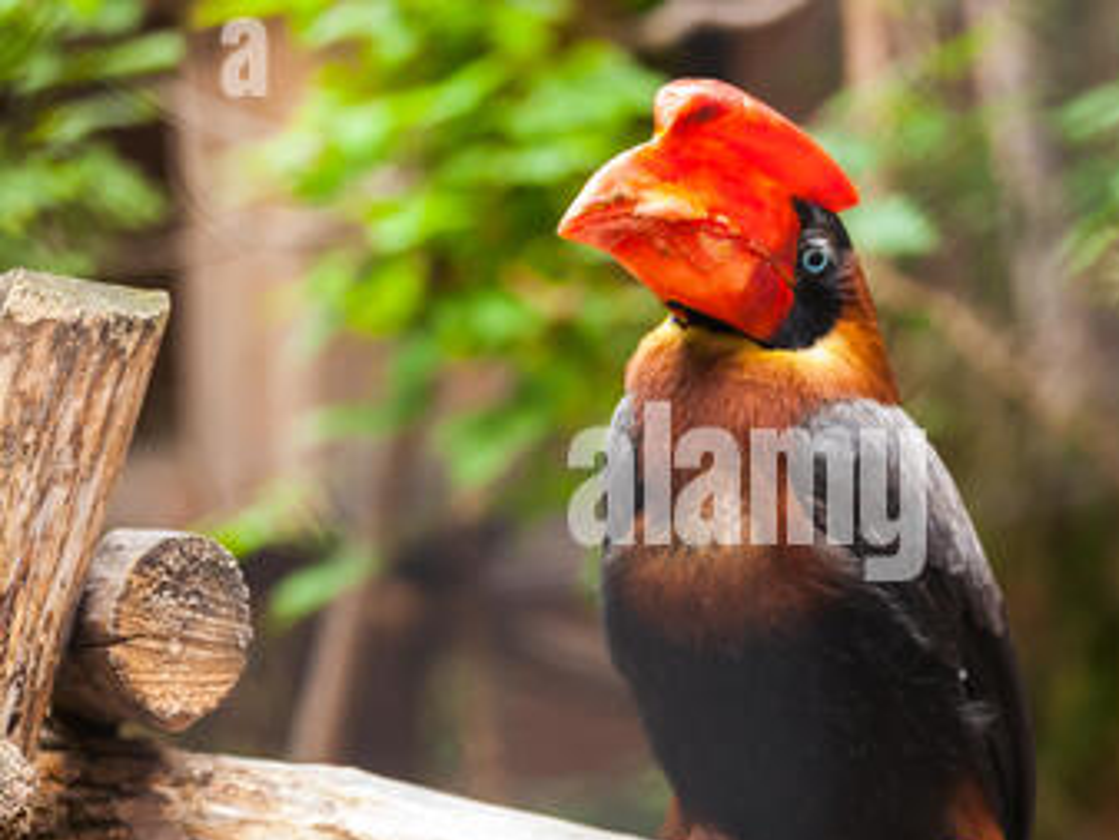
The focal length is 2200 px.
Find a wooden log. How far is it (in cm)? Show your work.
Pixel: (157, 632)
Opposite edges: (104, 718), (210, 539)
Size in pixels = sqrt((210 - 104)^2 + (718 - 539)^2) = 208 px
Real size: about 10.3 cm
Distance from the camera = focal length * real size / size in pixels = 2200 * 10.3 / 208 = 108.9 cm
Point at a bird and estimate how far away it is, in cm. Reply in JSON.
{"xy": [765, 605], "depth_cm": 103.5}
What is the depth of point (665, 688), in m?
1.06
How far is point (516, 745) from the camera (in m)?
1.42
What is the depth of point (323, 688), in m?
1.32
